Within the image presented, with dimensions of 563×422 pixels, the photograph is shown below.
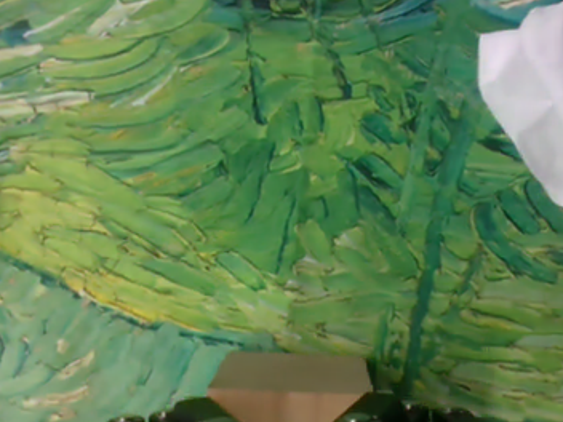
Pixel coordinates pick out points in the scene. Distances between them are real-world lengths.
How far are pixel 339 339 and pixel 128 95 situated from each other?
133 mm

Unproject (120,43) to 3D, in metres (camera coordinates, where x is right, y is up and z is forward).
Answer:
(-0.066, 0.069, 0.300)

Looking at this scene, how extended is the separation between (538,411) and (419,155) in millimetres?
113

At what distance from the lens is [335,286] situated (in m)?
0.296

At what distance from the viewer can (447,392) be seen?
0.293 m

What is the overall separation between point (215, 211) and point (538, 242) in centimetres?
13.2

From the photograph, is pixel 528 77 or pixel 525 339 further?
pixel 525 339

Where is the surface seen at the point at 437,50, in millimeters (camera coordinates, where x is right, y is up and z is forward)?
(63, 65, 290)

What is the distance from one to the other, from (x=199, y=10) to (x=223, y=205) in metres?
0.081

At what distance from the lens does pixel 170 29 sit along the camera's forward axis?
0.299 meters

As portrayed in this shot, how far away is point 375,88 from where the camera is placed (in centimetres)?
29.4

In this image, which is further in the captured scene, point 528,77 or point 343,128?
point 343,128

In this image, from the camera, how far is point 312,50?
0.294 metres

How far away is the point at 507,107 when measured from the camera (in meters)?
0.253

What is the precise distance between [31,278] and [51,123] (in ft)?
0.213

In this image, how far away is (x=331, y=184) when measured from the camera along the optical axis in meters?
0.295

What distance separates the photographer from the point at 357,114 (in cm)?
29.4

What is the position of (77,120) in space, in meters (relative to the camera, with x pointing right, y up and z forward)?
(-0.084, 0.037, 0.302)

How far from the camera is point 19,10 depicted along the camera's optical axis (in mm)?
303

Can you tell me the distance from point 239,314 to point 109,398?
0.210 ft

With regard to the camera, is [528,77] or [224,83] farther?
[224,83]
